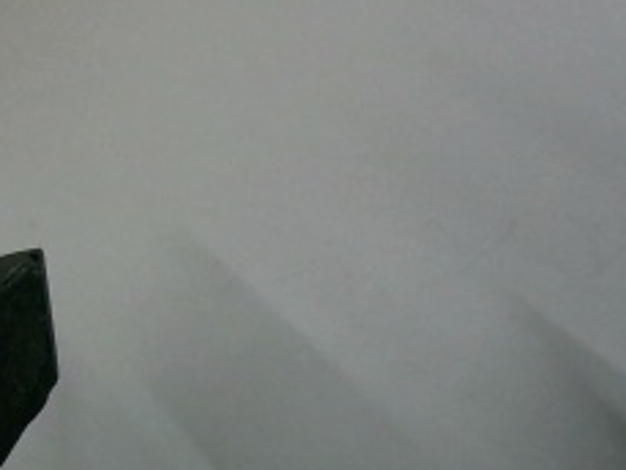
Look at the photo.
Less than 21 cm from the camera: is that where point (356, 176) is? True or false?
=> true
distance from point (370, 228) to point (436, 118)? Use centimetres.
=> around 3.4 cm
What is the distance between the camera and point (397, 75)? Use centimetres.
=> around 14.9 cm
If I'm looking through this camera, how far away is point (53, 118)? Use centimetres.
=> around 15.0 cm
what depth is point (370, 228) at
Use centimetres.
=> around 12.9 cm
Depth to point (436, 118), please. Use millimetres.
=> around 142 mm
